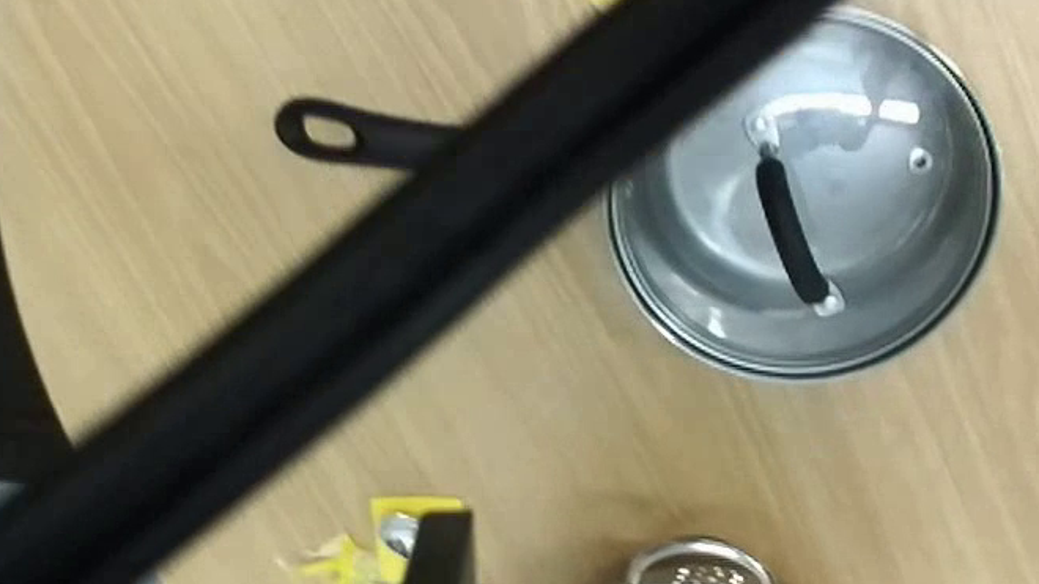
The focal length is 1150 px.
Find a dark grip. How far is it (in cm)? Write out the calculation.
Location: (778, 202)
Edges: (761, 157), (817, 304)
Size in the image = √((817 - 761)² + (304 - 157)²) = 157 px
Actual size ≈ 6.6 cm
Distance = focal length · actual size / size in the image = 1150 · 6.6 / 157 = 48.3 cm
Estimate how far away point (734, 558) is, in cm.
70.3
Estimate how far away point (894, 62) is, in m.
0.568
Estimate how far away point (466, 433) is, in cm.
71.6
